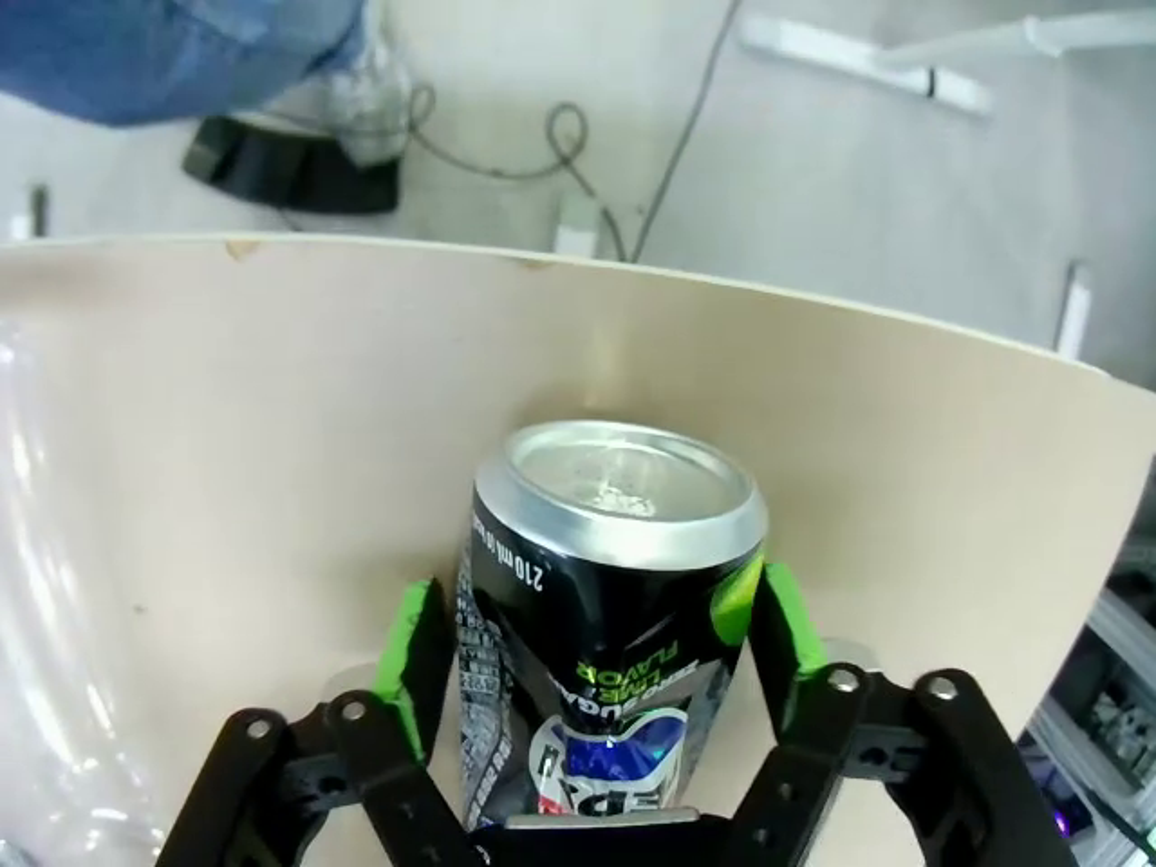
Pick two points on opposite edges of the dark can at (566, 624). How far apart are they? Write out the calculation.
Physical size ≈ 5.2 cm
Edges: (459, 624), (748, 624)
Apparent size = 748 - 459 = 289 px
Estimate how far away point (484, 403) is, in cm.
12.7
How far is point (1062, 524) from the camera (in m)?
0.152
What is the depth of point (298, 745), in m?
0.092
